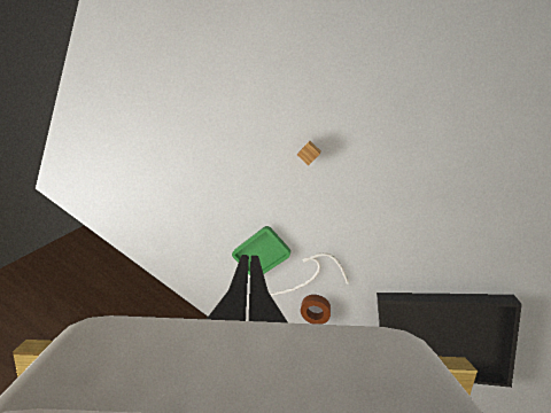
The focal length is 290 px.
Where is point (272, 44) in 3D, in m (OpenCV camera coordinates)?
(-0.006, -0.232, 0.414)

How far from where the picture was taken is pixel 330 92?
42.2cm

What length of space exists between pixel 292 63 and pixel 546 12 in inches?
11.34

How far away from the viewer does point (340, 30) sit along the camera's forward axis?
0.39 meters

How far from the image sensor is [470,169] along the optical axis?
423 mm

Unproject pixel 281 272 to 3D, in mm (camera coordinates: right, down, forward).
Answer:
(10, 126, 551)

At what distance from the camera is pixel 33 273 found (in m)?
0.73

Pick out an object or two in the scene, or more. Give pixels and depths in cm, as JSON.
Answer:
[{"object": "tray", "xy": [264, 248], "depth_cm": 53.6}, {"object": "block", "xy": [309, 153], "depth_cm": 43.5}]

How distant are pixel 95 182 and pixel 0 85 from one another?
1657 mm

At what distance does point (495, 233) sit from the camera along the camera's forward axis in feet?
1.47

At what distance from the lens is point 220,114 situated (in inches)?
18.32

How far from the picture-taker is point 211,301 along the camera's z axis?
617mm

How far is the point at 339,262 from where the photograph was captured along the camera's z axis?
1.684 feet

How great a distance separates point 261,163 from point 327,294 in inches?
10.72

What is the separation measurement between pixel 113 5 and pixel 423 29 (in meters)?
0.46
